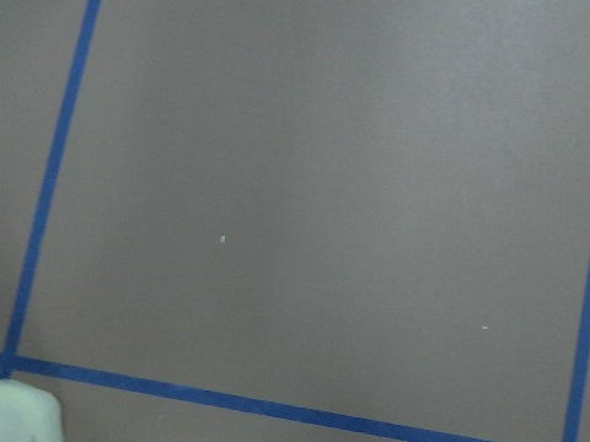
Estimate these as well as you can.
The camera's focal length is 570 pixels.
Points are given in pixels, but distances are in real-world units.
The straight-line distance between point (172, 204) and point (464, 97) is 23 centimetres.
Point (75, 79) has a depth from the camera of 44 centimetres.
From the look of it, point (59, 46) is 45 centimetres from the camera.
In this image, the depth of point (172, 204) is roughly 42 centimetres.
